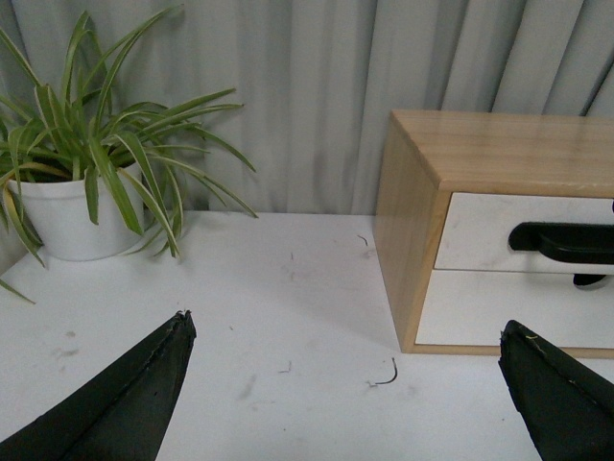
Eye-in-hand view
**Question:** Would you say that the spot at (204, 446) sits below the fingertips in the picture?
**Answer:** yes

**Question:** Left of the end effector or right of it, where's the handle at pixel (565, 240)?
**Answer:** right

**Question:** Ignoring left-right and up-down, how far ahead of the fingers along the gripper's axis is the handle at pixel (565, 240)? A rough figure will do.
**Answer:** approximately 0.21 metres

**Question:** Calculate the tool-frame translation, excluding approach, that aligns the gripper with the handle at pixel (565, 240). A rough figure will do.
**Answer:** right: 0.22 metres, down: 0.10 metres

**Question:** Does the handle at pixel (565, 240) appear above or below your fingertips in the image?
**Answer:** above

